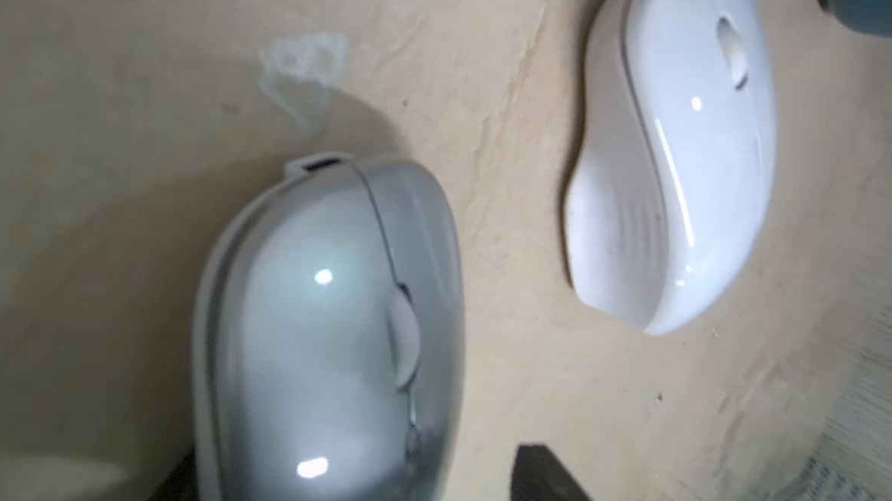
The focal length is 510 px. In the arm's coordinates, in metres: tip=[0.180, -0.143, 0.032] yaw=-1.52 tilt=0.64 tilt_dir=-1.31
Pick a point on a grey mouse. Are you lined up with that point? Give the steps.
Grey mouse: pixel (331, 370)
Going straight down, the gripper lands at: (375, 469)
Gap right in the image ≈ -0.013 m
Gap up in the image ≈ 0.033 m
Image right, in the arm's axes = (cos(yaw), sin(yaw)) = (cos(-1.52), sin(-1.52)) = (0.051, -0.999)
Image up, in the arm's axes = (-sin(yaw), cos(yaw)) = (0.999, 0.051)
Move = gap right · image right + gap up · image up = -0.013 · (0.051, -0.999) + 0.033 · (0.999, 0.051) = (0.032, 0.015) m
Target = tip + move = (0.180, -0.143) + (0.032, 0.015) = (0.212, -0.128) m
Distance to move = √(0.032² + 0.015²) = 0.035 m
Lined up (within 0.02 m)? 0.035 ≥ 0.02, so no
